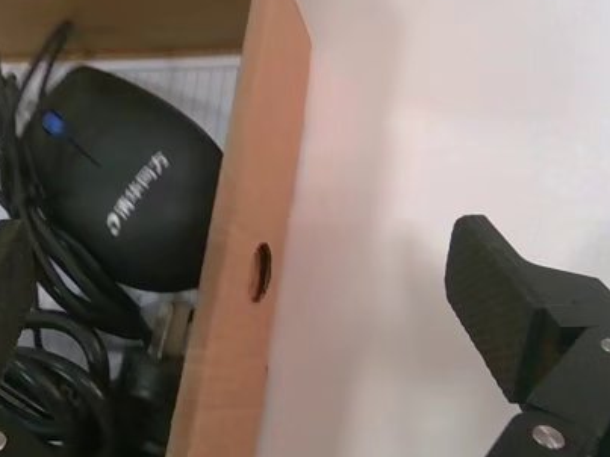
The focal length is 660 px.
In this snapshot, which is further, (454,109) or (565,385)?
(454,109)

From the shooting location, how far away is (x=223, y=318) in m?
0.165

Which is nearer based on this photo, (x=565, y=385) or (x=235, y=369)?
(x=565, y=385)

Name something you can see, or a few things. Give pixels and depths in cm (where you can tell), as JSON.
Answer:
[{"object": "cable", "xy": [73, 383]}, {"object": "mouse", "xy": [133, 194], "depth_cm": 18.5}]

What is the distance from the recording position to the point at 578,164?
19.9cm

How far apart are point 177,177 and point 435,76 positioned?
0.088m

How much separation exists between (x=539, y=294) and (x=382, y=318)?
88 mm

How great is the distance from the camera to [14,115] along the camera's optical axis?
8.20 inches

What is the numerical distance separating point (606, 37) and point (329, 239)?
0.099 metres

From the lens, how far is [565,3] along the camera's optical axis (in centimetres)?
20.6

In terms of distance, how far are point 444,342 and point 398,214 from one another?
4.0cm

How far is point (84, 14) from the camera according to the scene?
214 mm

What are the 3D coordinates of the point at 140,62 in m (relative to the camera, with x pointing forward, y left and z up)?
(0.239, 0.062, 0.062)

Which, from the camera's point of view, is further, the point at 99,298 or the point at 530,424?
the point at 99,298

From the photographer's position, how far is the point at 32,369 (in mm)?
191

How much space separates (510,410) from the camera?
194 millimetres

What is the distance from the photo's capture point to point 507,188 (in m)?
0.202

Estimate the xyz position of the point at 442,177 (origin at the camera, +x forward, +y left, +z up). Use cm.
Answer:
(20.8, -4.1, 1.6)
